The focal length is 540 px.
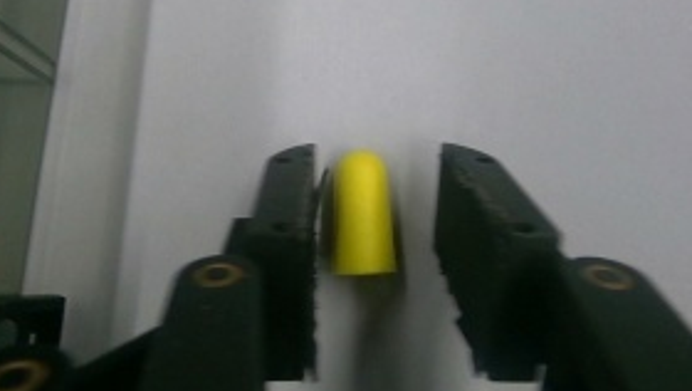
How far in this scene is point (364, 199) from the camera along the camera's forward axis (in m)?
0.10

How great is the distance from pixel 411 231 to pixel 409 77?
0.03 m

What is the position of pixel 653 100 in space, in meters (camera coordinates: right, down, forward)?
(0.069, -0.021, 0.120)

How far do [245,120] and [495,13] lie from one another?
0.202 feet

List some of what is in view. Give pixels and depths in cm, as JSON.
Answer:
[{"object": "small plug", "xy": [362, 216], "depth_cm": 10.4}]

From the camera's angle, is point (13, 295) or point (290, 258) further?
point (13, 295)

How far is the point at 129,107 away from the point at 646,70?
0.12m

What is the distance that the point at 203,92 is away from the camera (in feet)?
0.39

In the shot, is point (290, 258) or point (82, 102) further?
point (82, 102)

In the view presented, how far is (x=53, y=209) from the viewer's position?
114mm

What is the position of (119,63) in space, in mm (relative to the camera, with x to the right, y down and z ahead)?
(-51, -30, 118)

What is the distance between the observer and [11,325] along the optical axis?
0.290 feet

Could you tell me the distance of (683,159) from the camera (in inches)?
4.66

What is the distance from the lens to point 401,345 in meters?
0.11

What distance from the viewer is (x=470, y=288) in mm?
81

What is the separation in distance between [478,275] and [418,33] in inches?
2.51

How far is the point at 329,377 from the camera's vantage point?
111 millimetres

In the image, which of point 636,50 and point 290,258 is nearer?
point 290,258
